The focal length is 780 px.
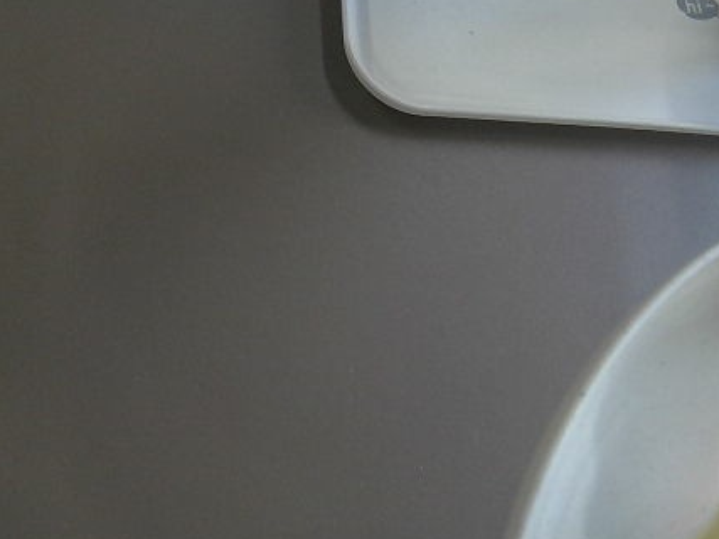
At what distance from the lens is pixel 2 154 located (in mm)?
308

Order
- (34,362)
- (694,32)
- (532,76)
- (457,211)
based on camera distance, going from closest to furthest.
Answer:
(34,362), (457,211), (532,76), (694,32)

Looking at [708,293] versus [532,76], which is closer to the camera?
[708,293]

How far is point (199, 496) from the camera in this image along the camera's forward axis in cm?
29.6

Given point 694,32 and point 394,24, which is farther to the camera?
point 694,32

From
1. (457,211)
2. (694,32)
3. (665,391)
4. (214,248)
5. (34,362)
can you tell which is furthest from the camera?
(694,32)

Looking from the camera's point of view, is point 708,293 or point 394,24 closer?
point 708,293

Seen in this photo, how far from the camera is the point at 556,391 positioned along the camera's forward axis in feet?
1.123

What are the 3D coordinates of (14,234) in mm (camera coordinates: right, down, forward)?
(-127, -13, 302)

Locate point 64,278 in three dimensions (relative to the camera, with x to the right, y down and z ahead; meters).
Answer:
(-0.109, 0.004, 0.303)

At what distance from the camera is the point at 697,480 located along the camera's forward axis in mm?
176

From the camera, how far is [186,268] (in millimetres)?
315

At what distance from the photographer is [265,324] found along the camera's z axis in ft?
1.040

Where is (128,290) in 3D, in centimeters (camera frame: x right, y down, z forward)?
(-8.7, 0.8, 30.7)

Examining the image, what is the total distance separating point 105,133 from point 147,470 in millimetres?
132

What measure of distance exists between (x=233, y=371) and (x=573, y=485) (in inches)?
6.76

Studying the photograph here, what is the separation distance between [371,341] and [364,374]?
0.014 metres

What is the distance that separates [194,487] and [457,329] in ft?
0.407

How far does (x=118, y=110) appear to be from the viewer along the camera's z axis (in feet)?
1.060

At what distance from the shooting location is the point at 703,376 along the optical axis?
0.589 ft

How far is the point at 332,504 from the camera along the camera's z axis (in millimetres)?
307

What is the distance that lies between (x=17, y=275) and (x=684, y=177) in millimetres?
307

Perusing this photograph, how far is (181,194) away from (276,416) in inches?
3.80
